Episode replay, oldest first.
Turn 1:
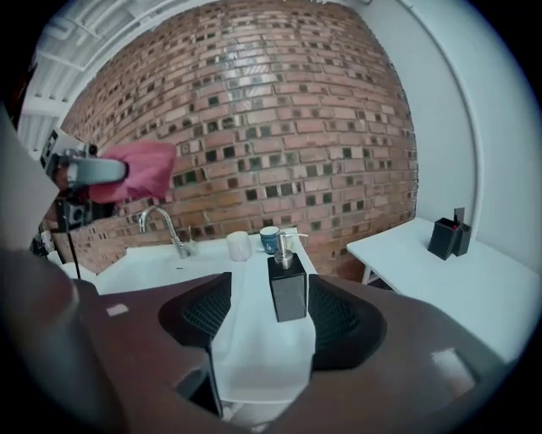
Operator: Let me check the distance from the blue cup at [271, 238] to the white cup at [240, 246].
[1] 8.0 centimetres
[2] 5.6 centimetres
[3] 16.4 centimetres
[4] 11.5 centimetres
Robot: 4
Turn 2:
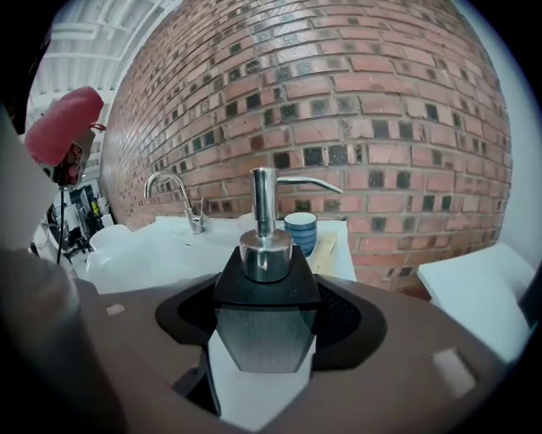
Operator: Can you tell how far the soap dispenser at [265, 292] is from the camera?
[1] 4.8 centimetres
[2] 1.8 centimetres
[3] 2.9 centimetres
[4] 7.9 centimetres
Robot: 4
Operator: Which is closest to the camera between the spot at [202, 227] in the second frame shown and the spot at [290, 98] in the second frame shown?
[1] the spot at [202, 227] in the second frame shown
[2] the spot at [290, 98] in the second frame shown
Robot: 2
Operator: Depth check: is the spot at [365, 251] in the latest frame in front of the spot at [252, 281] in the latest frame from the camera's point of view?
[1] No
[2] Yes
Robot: 1
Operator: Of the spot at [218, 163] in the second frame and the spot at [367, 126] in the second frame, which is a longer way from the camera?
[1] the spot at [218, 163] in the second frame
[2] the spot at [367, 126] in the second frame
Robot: 1
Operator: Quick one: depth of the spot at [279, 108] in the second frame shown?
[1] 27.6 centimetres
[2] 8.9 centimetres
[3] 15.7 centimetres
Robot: 1
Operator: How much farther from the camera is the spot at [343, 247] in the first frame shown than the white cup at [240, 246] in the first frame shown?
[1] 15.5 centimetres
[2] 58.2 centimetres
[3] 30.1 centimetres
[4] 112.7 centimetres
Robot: 1
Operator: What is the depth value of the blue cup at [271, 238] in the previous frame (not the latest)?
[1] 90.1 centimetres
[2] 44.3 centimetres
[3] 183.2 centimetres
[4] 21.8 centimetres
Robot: 2
